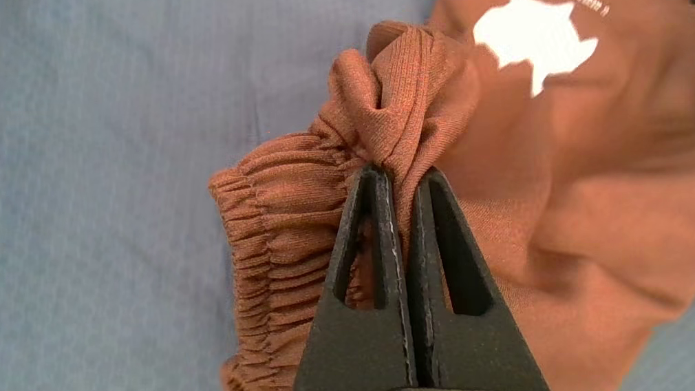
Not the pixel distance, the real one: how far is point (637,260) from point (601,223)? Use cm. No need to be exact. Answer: 3 centimetres
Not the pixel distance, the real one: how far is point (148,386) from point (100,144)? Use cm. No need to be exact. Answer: 12 centimetres
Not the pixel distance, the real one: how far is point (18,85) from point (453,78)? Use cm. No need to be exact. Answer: 22 centimetres
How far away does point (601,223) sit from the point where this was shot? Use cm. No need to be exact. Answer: 23 centimetres
